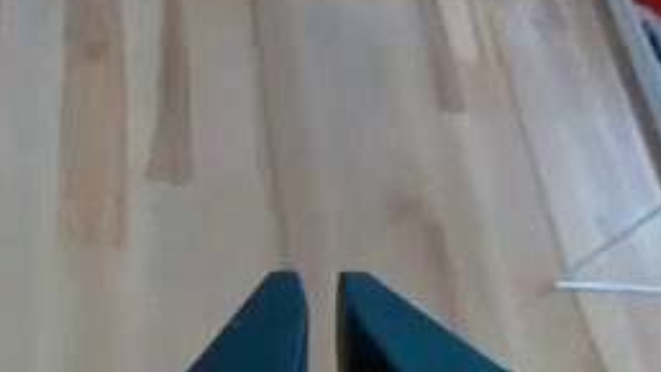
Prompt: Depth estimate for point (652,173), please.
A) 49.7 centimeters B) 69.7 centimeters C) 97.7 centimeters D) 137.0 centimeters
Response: B

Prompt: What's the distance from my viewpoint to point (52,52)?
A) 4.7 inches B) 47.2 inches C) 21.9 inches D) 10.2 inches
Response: C

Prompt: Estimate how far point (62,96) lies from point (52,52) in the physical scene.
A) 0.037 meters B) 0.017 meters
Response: A

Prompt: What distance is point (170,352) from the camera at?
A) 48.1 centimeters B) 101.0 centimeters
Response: A

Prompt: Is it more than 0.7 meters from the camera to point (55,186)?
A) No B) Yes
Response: A

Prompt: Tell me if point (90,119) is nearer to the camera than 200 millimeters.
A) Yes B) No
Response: B

